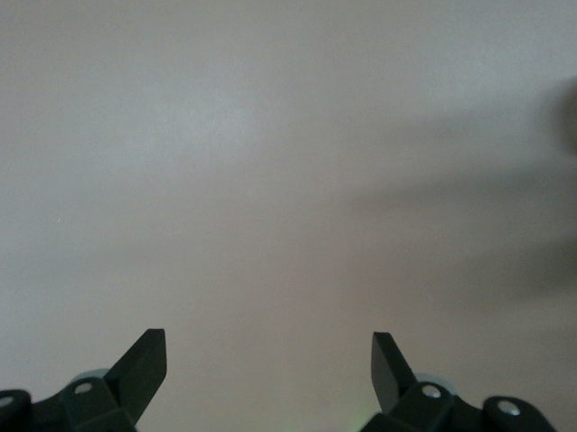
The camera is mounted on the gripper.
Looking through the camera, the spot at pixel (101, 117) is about 56 cm away.
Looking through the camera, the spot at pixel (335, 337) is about 61 cm away.
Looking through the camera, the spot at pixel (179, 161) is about 57 cm away.
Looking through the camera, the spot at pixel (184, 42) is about 52 cm away.
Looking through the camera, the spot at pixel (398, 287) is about 58 cm away.
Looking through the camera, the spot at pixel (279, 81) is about 53 cm away.
